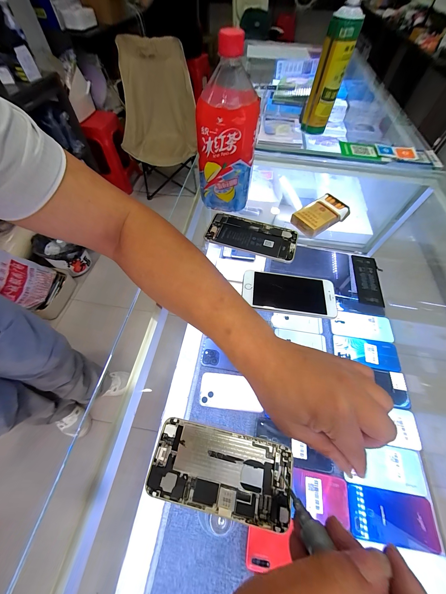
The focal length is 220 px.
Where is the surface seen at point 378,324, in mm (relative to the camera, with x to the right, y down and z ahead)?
(423, 75, 595)

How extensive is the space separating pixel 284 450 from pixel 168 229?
0.937 ft

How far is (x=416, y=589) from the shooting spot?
4.38 inches

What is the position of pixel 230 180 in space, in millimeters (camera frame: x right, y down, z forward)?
(13, -192, 360)

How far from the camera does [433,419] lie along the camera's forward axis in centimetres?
48.1

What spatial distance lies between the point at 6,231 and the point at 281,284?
1528 mm

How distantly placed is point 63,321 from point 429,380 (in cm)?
160.9

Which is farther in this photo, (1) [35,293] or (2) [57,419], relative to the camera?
(1) [35,293]

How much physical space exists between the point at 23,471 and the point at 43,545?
0.340m

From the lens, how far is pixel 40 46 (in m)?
1.207

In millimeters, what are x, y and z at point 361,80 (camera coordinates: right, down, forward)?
(777, -1222, 1228)

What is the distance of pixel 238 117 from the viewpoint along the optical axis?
0.291 meters

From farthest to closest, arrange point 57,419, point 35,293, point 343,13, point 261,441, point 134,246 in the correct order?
point 35,293, point 57,419, point 343,13, point 134,246, point 261,441

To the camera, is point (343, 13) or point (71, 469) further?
point (71, 469)

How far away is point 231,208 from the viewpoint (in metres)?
0.413

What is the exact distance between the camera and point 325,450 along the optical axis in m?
0.203

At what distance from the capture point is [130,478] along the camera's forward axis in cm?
98.7

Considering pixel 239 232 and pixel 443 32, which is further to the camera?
pixel 443 32

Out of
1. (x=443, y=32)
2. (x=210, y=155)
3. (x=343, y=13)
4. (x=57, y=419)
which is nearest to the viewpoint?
(x=210, y=155)

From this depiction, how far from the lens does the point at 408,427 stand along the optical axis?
0.474m

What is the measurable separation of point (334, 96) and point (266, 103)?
0.896 m

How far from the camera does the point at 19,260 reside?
1.162m

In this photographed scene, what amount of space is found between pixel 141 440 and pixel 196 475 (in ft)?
3.539
